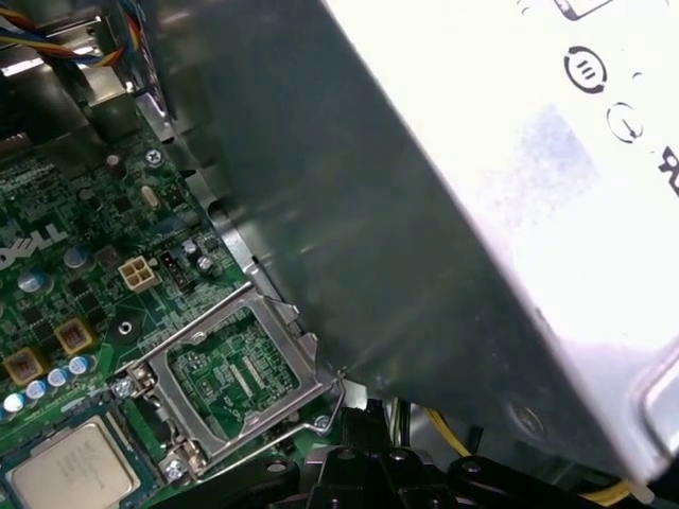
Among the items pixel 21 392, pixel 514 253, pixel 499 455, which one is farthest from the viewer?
pixel 499 455

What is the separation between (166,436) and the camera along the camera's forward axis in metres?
0.158

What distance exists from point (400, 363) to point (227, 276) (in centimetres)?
10.6

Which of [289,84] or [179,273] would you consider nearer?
[289,84]

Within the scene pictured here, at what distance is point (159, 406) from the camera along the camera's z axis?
0.519 feet

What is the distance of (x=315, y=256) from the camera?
102 millimetres

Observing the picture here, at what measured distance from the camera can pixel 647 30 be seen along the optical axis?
57 millimetres

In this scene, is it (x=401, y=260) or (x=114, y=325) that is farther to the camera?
(x=114, y=325)

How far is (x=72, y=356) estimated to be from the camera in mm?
155

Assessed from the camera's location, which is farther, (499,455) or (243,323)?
(499,455)

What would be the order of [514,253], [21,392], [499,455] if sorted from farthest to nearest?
[499,455]
[21,392]
[514,253]

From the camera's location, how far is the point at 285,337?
0.168m

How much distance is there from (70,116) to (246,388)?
0.391 feet

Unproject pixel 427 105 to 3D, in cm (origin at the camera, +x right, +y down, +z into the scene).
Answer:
(1.0, -1.7, 4.6)

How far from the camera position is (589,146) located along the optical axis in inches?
1.98

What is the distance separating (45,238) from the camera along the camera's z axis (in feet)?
0.532

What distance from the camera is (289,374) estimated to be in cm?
17.5

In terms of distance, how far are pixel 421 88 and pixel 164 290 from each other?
0.150 metres

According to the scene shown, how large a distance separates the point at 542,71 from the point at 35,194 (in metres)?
0.184

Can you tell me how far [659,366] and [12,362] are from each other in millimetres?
182

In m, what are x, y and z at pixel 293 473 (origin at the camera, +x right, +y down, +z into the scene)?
(-0.011, 0.050, 0.098)

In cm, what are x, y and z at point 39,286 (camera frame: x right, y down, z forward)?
(-11.0, 1.0, 15.2)

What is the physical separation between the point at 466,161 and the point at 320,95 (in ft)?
0.076
